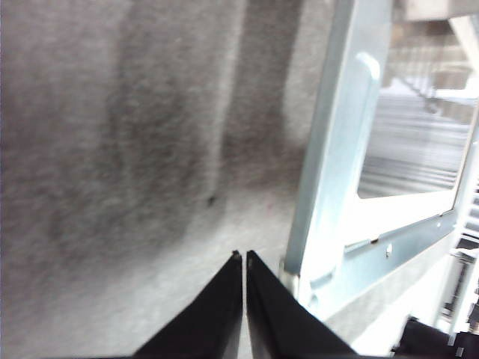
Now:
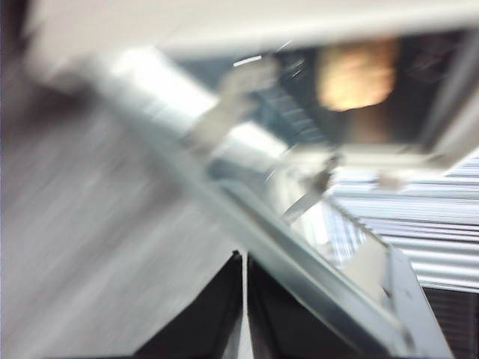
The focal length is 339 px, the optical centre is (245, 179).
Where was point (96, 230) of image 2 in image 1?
[310, 70]
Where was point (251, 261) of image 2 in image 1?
on the gripper
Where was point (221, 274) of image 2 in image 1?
on the gripper
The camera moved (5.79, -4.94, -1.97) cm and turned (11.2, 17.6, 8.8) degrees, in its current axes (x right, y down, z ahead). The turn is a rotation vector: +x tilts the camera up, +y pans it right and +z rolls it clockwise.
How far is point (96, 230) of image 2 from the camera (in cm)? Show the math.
In image 1: (310, 70)
Lens distortion: small
With the camera's turn undone = (310, 70) rotated by (-11.2, -17.6, -8.8) degrees = (193, 140)
Shift in x = 193 − 96 = 97 px
Pixels from centre = 193 − 245 = -52 px
Depth = (focal length × move right − pixels from centre × move ahead) / shift = (339 × 5.79 − (-52) × (-1.97)) / 97 = (1962.81 − 102.44) / 97 = 1860.37 / 97 = 19.2 cm
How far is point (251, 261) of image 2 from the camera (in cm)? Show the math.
In image 1: it moves with the camera, so can't triangulate
Estimated depth ≈ 10.4 cm
